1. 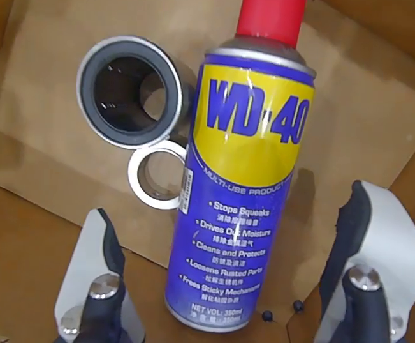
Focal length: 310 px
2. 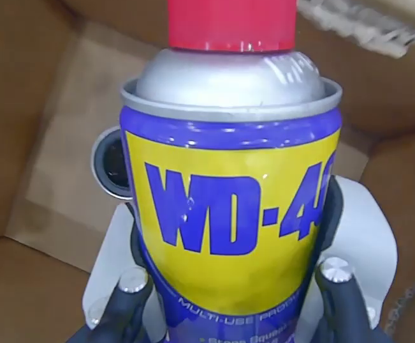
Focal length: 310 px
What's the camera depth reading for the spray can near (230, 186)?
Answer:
6.8 cm.
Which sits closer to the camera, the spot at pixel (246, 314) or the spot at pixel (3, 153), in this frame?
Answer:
The spot at pixel (246, 314).
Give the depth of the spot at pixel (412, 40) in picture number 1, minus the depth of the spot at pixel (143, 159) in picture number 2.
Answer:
9.1 cm.
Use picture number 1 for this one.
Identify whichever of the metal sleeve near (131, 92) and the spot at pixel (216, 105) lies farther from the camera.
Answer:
The metal sleeve near (131, 92).
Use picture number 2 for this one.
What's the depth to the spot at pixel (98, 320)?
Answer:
7.6 cm.
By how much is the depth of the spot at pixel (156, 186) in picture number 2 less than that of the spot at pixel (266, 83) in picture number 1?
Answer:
6.9 cm.
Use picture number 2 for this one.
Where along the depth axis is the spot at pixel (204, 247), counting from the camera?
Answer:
7.5 cm.
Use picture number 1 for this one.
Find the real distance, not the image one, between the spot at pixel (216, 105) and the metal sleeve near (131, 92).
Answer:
7.0 cm.
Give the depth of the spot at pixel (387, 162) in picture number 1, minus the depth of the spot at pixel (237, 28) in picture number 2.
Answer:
13.5 cm.
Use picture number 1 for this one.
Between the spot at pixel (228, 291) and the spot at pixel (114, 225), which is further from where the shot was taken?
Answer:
The spot at pixel (114, 225).
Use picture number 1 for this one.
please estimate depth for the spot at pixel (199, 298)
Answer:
17.3 cm.
